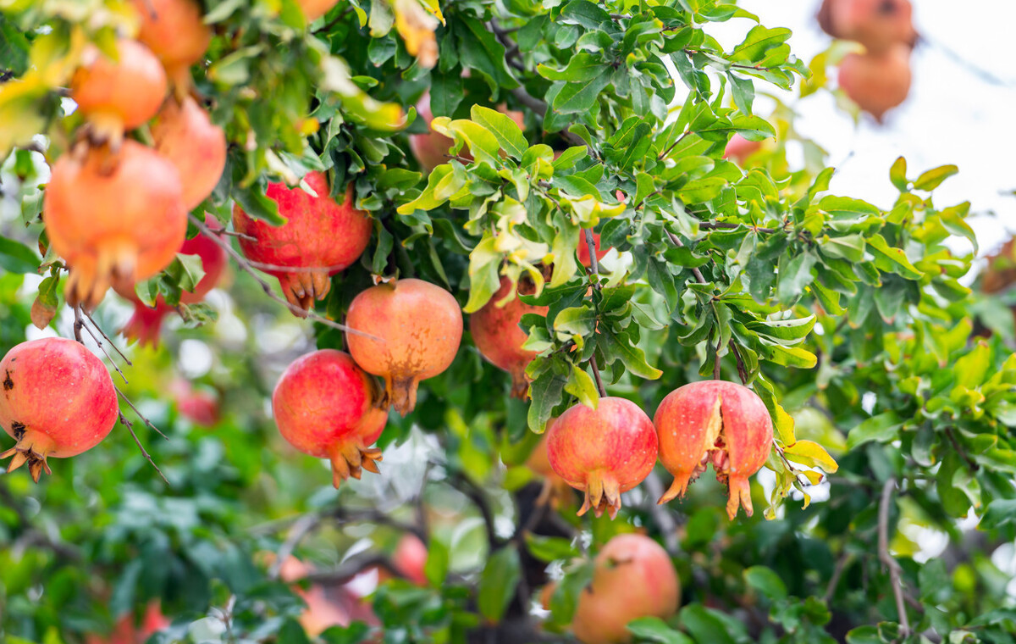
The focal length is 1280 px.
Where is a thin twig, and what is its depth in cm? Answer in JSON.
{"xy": [268, 285], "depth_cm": 78.6}
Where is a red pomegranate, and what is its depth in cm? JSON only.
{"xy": [113, 218], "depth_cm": 66.5}
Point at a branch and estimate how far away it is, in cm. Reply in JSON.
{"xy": [889, 557], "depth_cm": 115.2}
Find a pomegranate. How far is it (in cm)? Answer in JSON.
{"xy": [306, 238], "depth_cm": 93.5}
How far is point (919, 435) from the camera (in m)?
1.132
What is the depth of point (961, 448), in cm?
112.5
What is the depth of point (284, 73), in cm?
72.4
